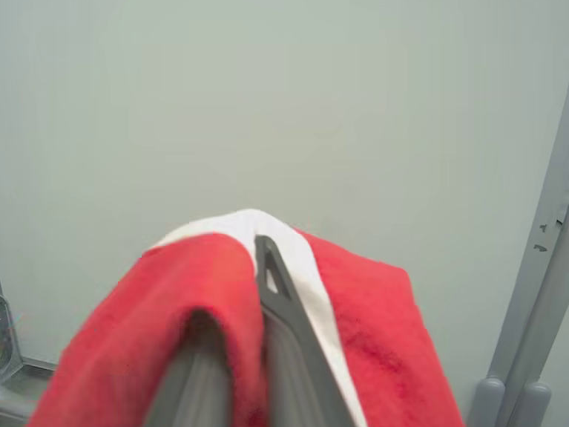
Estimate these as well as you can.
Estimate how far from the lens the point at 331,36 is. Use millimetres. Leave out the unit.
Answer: 487
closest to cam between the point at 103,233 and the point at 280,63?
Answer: point at 280,63
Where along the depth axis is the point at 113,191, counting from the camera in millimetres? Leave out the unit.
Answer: 589
